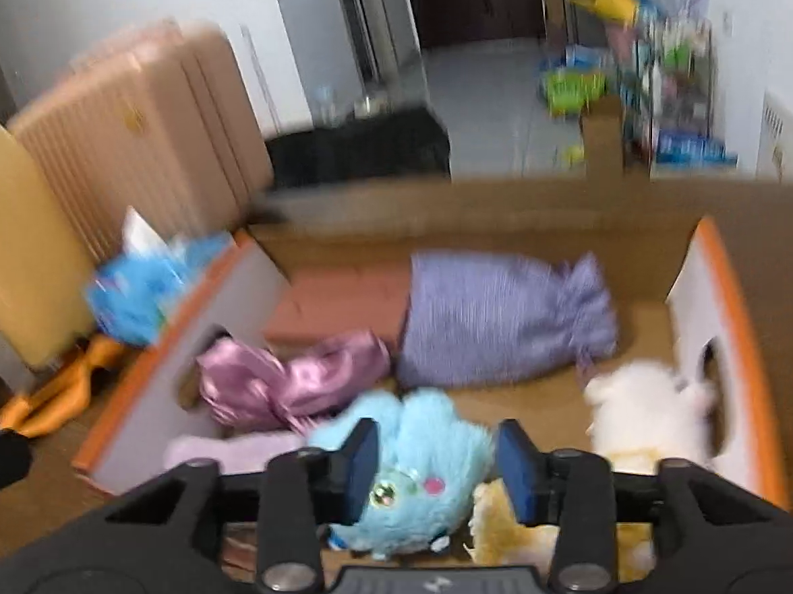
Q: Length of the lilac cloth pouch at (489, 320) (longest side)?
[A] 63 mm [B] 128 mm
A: B
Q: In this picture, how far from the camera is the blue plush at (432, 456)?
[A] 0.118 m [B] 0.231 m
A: B
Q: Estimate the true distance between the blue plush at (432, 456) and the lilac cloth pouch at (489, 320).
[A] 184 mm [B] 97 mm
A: B
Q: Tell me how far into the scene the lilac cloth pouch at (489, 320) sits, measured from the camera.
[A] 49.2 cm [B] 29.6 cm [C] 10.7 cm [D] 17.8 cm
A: B
